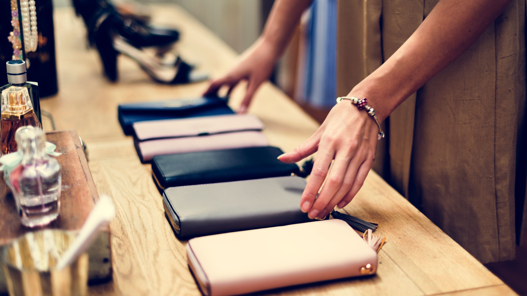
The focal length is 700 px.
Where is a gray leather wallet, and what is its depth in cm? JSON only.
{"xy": [234, 205], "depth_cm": 81.0}
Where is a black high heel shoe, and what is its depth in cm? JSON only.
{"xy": [141, 57], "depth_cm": 145.0}
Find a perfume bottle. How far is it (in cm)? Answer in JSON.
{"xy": [36, 179], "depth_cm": 69.4}
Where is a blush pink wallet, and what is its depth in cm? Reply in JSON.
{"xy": [278, 257], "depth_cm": 72.0}
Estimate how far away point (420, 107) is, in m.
0.938
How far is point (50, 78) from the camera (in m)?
1.286
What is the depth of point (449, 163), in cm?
91.9
